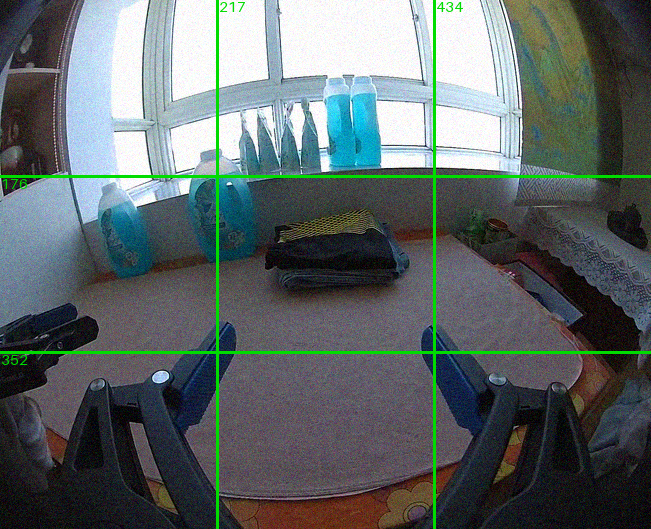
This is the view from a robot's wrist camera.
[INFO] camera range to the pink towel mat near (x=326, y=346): 0.336 metres.
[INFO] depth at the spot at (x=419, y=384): 0.261 metres.
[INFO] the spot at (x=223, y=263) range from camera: 0.602 metres.
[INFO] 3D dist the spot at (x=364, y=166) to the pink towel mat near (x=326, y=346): 0.539 metres.
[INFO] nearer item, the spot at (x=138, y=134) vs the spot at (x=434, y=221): The spot at (x=434, y=221).
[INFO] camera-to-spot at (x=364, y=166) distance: 0.691 metres.
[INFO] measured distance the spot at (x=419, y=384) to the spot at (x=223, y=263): 0.526 metres.
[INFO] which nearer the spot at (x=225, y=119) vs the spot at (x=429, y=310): The spot at (x=429, y=310).
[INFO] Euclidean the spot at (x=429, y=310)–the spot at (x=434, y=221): 0.416 metres.
